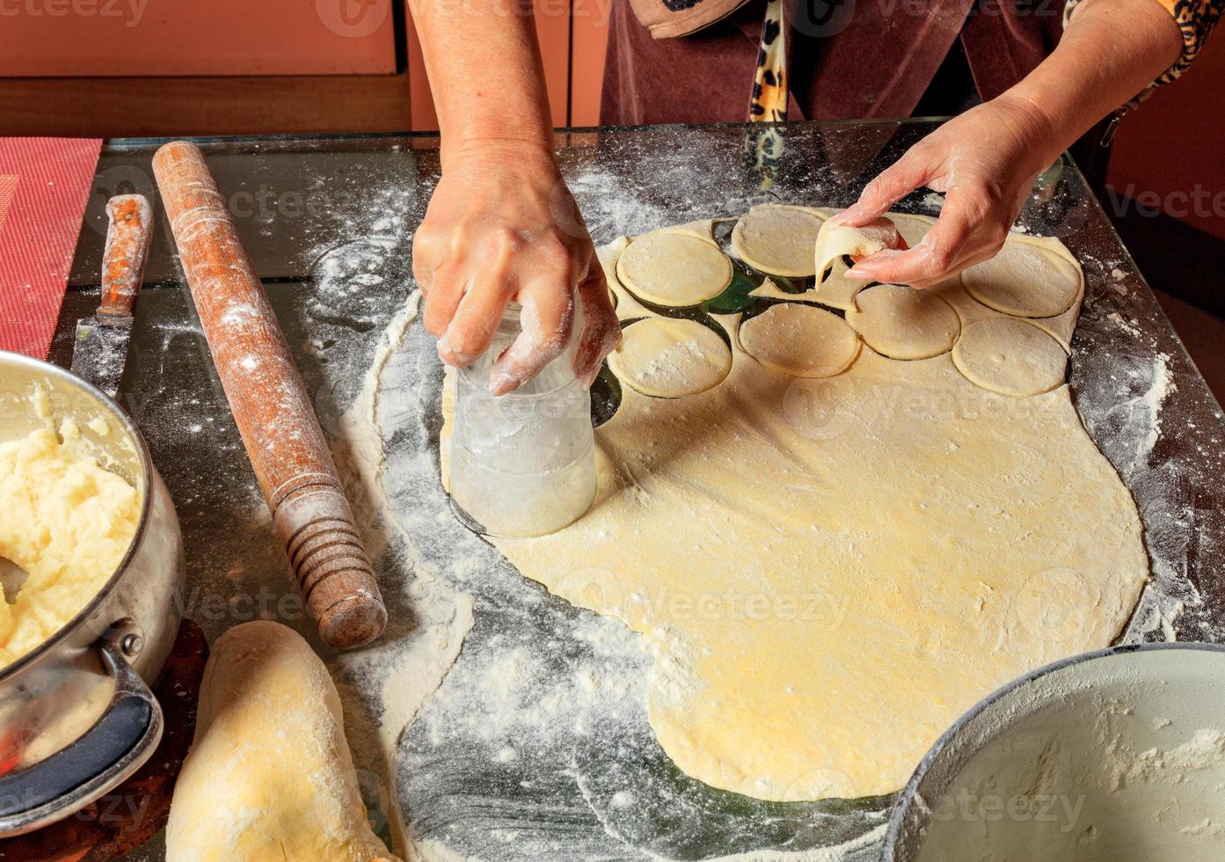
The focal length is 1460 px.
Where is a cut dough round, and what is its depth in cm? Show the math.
Position in the image: (800, 340)
Edge pixels: (740, 331), (857, 349)
Apparent size = √((857 − 740)² + (349 − 331)²) = 118 px
Real size ≈ 7.6 cm
Distance = focal length × real size / apparent size = 1460 × 7.6 / 118 = 94.0 cm
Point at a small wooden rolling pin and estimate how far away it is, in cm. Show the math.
Position in the image: (271, 405)
Edge pixels: (171, 144), (359, 644)
Apparent size = √((359 − 171)² + (644 − 144)²) = 534 px
Real size ≈ 29.7 cm
Distance = focal length × real size / apparent size = 1460 × 29.7 / 534 = 81.2 cm
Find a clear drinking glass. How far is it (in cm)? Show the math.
Position in the image: (522, 445)
Edge pixels: (517, 305), (522, 536)
Apparent size = √((522 − 517)² + (536 − 305)²) = 231 px
Real size ≈ 12.5 cm
Distance = focal length × real size / apparent size = 1460 × 12.5 / 231 = 79.0 cm
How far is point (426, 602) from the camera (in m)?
0.784
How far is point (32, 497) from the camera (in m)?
0.737
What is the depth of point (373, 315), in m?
0.943
